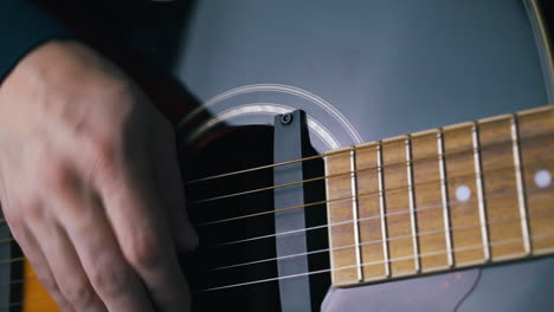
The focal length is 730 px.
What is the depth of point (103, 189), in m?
0.34
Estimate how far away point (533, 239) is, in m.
0.28
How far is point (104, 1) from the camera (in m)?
0.42
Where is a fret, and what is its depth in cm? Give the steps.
Position in the image: (501, 188)
Endpoints: (494, 118), (507, 258)
Size in pixels = √((507 − 494)² + (258 − 118)²) = 141 px
Actual size ≈ 5.5 cm
Distance = focal length × actual size ÷ size in pixels = 730 × 5.5 ÷ 141 = 28.5 cm
